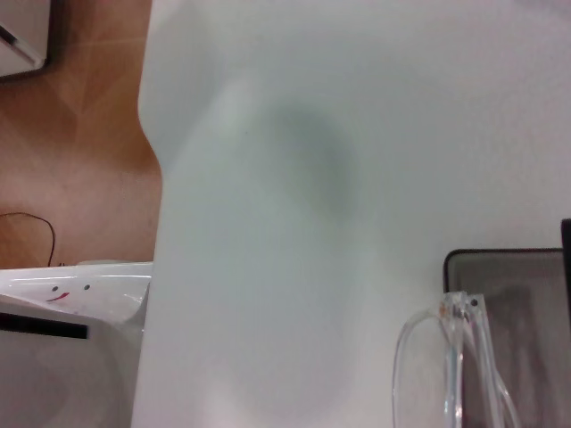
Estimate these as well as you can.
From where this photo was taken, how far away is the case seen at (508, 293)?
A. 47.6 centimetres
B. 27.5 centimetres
B
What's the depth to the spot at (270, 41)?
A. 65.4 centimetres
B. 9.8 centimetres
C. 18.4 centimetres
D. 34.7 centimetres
D
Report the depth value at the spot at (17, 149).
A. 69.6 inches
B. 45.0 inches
B
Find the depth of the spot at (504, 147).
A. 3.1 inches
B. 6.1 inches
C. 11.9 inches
C
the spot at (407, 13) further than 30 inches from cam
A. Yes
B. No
B
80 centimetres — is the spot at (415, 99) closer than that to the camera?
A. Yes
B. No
A
